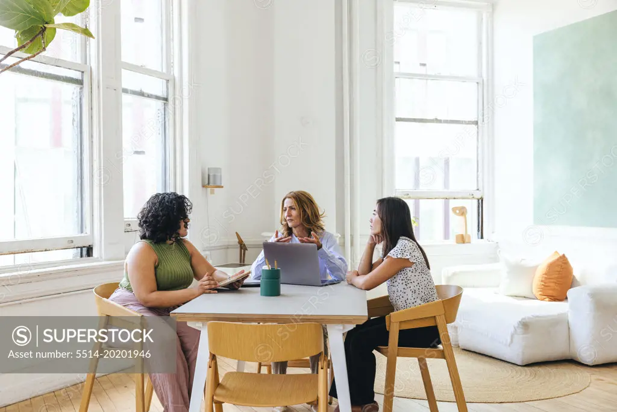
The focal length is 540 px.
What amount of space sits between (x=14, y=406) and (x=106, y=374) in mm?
692

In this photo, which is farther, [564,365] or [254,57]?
[254,57]

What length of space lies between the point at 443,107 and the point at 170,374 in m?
4.23

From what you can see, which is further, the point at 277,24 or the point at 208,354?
the point at 277,24

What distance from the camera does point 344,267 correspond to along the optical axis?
3066mm

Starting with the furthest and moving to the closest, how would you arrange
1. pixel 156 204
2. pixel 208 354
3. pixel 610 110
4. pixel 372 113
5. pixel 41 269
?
pixel 372 113, pixel 610 110, pixel 41 269, pixel 156 204, pixel 208 354

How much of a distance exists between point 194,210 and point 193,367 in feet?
7.24

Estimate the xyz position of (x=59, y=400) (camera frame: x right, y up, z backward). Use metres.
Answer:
(-1.46, -1.14, -3.19)

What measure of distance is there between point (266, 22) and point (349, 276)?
9.87 feet

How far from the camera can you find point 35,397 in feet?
10.5

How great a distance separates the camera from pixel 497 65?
5.62 m

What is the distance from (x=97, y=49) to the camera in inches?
146

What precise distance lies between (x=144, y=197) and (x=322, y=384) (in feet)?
8.85

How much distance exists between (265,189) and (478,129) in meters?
2.41

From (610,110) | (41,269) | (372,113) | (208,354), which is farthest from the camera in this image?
(372,113)

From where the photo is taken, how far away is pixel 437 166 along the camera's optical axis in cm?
565

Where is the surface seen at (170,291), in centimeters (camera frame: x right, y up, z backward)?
(-67, -41, -262)

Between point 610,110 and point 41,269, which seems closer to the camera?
point 41,269

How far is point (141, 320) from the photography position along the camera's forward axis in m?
2.36

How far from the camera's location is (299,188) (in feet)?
16.2

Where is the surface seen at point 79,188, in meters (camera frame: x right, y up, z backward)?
(-1.56, 0.12, -3.68)

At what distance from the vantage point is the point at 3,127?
321 centimetres

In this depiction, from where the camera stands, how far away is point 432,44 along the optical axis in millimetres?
5609
